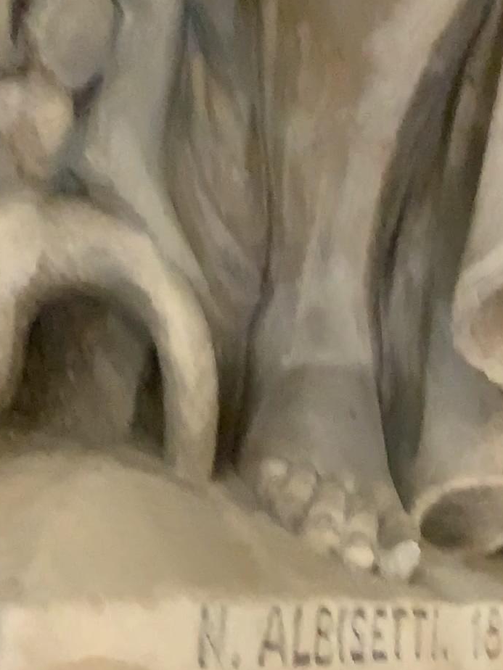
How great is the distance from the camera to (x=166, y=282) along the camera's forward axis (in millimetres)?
1356

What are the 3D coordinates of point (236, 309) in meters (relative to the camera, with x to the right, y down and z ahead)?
(-0.02, -0.03, 1.59)

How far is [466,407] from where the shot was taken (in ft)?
4.54

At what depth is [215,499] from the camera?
132cm

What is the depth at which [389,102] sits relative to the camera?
53.1 inches

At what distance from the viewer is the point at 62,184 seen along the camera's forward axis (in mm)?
1400

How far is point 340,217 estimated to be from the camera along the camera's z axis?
4.70 feet

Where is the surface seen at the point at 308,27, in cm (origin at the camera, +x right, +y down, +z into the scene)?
(6, -33, 130)

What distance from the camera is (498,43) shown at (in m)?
1.34

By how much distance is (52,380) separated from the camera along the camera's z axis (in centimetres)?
148

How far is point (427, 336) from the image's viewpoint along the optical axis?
4.71 feet

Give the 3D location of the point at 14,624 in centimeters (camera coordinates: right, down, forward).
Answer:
(-18, 22, 88)
